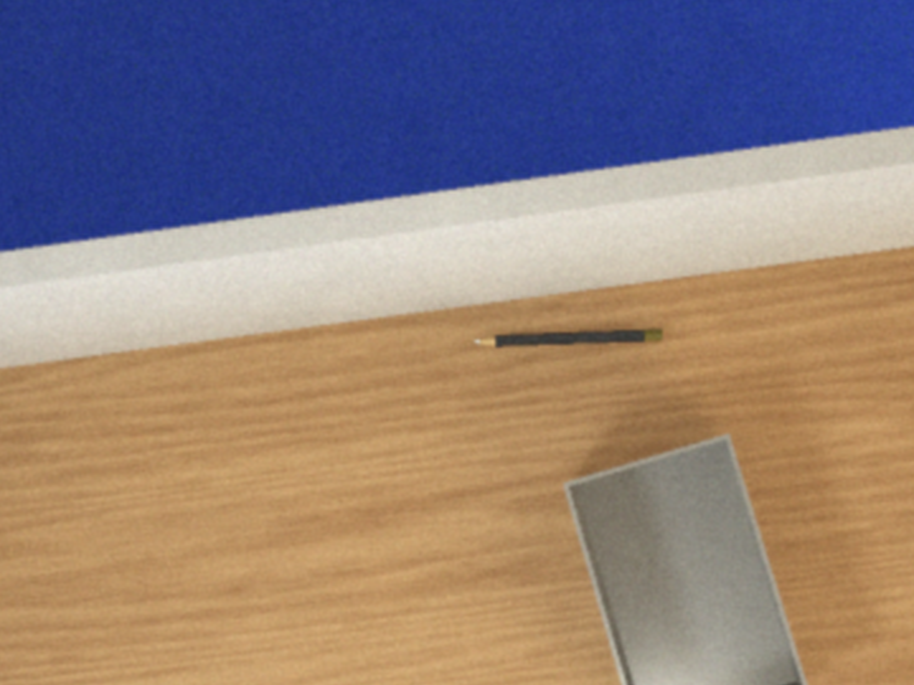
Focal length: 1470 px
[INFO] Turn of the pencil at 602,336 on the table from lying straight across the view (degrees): 1
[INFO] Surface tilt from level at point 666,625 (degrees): 0
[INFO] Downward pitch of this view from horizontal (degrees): 81
